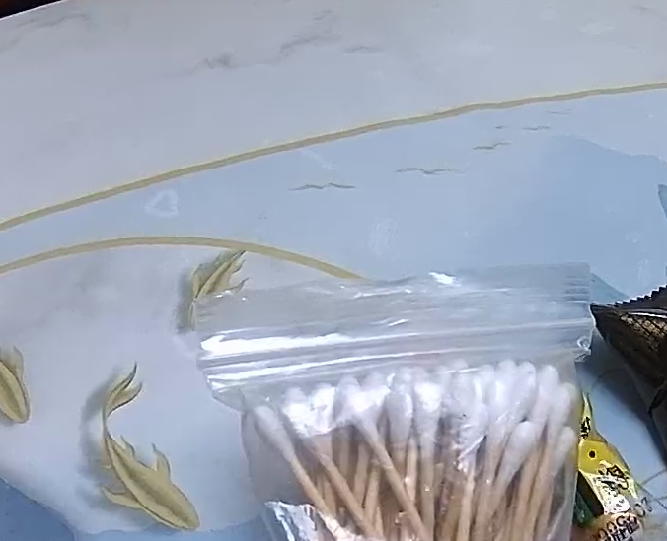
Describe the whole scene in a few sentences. A clear zip-top bag full of cotton swabs lies on a glossy surface in pale white and blue, decorated with golden fish, birds and curved lines. To the right of the bag are a small yellow and green packet and part of a dark brown wrapper, which is cut off by the edge of the photo.
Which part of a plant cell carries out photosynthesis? The chloroplast
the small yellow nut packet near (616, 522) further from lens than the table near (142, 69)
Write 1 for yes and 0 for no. 0
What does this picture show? It shows a clear resealable bag of cotton swabs on a fish-patterned surface, with some small wrapped packets beside it.
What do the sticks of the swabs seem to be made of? They seem to be made of wood or bamboo.
